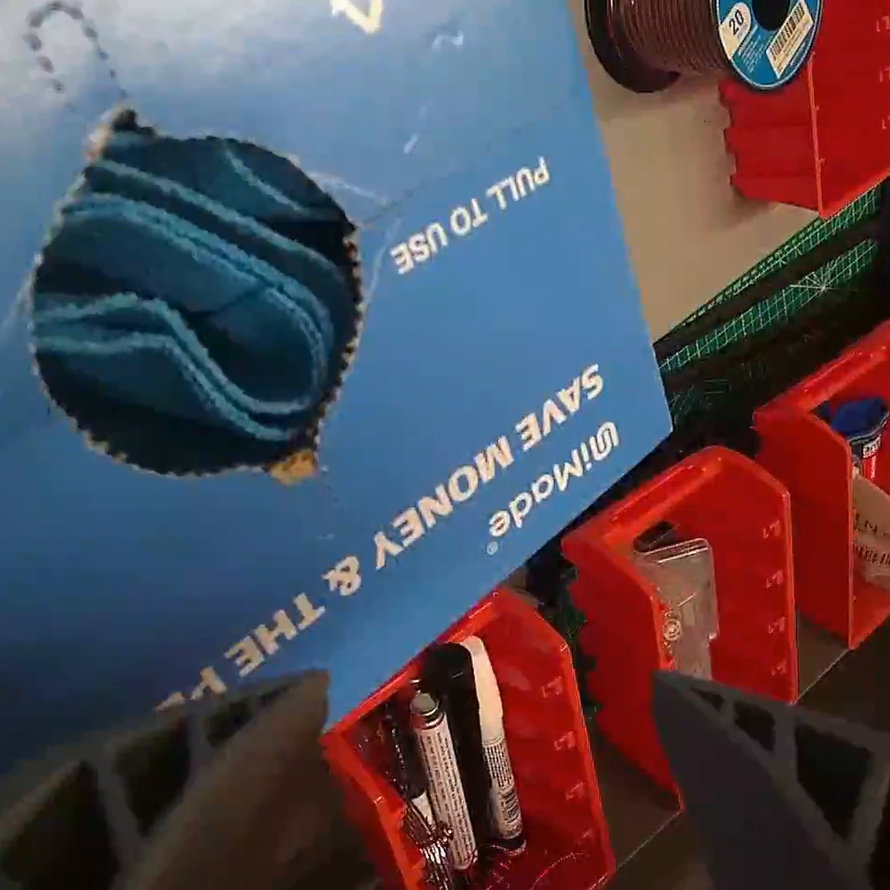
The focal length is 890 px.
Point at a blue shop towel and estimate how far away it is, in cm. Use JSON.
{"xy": [197, 317], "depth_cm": 14.0}
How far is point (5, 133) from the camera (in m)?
0.116
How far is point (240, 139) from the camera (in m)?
0.135
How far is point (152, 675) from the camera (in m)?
0.151
